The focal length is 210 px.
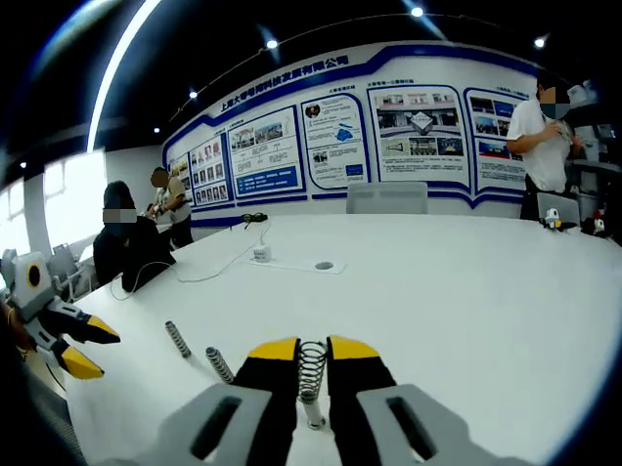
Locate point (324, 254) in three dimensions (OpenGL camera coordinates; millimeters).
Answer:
(34, -55, -528)

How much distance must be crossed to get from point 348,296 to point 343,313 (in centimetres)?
4.6

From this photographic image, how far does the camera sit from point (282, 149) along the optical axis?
7.670 ft

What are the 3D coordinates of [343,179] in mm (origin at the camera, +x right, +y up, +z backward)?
(347, 575, -2123)

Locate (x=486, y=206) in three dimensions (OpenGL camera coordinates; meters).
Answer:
(1.757, 0.288, -1.496)

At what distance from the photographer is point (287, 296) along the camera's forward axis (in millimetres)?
353

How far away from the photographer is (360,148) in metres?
1.94

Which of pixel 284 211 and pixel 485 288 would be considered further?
pixel 284 211

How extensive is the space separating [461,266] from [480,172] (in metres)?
1.84

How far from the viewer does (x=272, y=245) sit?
65.5 centimetres

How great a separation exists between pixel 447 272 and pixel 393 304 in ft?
0.53

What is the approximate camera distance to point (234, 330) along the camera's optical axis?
0.878 feet

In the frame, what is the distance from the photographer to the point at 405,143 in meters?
1.72

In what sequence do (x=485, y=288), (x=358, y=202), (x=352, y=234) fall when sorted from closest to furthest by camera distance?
(x=485, y=288) → (x=352, y=234) → (x=358, y=202)

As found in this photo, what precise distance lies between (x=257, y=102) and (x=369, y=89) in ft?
4.78

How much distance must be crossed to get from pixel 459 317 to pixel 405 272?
0.16 metres

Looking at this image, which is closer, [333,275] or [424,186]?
[333,275]

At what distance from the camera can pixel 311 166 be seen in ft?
7.34

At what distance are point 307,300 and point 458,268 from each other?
1.045 feet

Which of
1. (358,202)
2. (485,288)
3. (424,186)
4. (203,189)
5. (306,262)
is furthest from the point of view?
(203,189)

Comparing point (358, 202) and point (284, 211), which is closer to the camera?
point (358, 202)

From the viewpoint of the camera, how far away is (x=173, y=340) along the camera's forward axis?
0.20 meters

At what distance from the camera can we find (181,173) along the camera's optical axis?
11.237 feet
